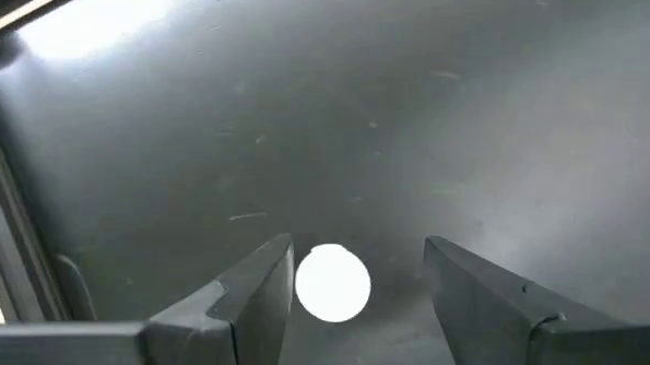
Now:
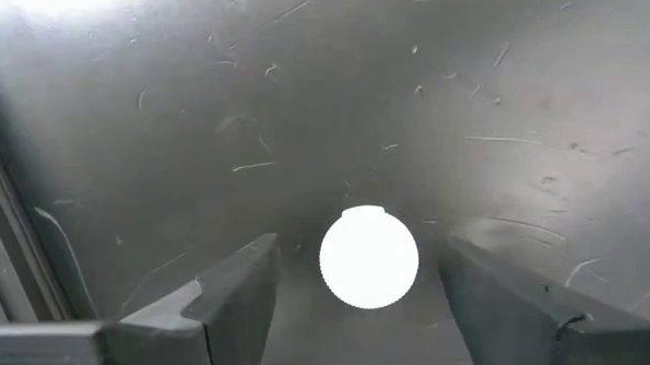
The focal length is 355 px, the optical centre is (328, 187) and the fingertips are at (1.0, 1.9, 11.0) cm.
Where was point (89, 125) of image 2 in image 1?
[106, 182]
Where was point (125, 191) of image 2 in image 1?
[135, 238]
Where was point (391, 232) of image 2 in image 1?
[348, 261]
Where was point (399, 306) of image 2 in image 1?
[362, 324]
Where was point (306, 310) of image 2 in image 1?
[296, 330]
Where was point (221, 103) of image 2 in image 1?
[218, 165]
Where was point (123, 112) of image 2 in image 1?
[136, 172]
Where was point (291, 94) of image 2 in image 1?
[275, 159]
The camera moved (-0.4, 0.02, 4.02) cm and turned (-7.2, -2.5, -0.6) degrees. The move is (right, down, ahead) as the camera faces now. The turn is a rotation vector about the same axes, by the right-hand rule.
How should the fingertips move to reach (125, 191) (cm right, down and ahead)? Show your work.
Same point in image 1: (135, 238)
Lens distortion: small
With the camera's turn undone = (135, 238) rotated by (7.2, 2.5, 0.6) degrees = (156, 191)
Shift in x = 156 - 125 = 31 px
Pixels from centre = 156 - 328 = -172 px
Depth = (focal length * move right - pixels from centre * move ahead) / shift = (355 * (-0.4) - (-172) * 4.02) / 31 = (-142 - (-691.44)) / 31 = 549.44 / 31 = 17.7 cm
Right of the camera: about -10.3 cm
Down from the camera: about 0.2 cm
From the fingertips = (right, down, depth) - fingertips = (-10.3, 0.2, 17.7) - (1.0, 1.9, 11.0) = (-11.3, -1.7, 6.7) cm
Between the fingers? no
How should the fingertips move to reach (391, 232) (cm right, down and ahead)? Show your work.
Same point in image 1: (348, 261)
Lens distortion: small
With the camera's turn undone = (348, 261) rotated by (7.2, 2.5, 0.6) degrees = (363, 216)
Shift in x = 363 - 391 = -28 px
Pixels from centre = 363 - 328 = 35 px
Depth = (focal length * move right - pixels from centre * move ahead) / shift = (355 * (-0.4) - 35 * 4.02) / (-28) = (-142 - 140.7) / (-28) = -282.7 / (-28) = 10.1 cm
Right of the camera = (x - centre x) * depth / focal length = (391 - 328) * 10.1 / 355 = 1.8 cm
Down from the camera = (y - centre y) * depth / focal length = (232 - 187) * 10.1 / 355 = 1.3 cm
From the fingertips = (right, down, depth) - fingertips = (1.8, 1.3, 10.1) - (1.0, 1.9, 11.0) = (0.8, -0.6, -0.9) cm
Between the fingers? yes
